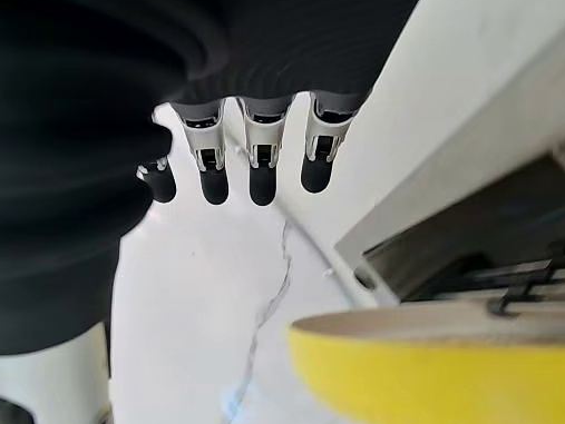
Between pixel x=480, y=284 and pixel x=340, y=283, the greater distance from the camera belongs to pixel x=340, y=283.
Of pixel x=385, y=144 and pixel x=266, y=215, the one with the larger depth is pixel x=266, y=215.
Along the camera's viewing axis, pixel x=212, y=40 is 3 in out.
Measured from the camera, pixel x=220, y=405 is 19 in away.
From the viewpoint of this photo, pixel x=244, y=372 is 19 in away.
A string stretched from pixel x=385, y=144 to pixel x=480, y=284 would measure 5 in.
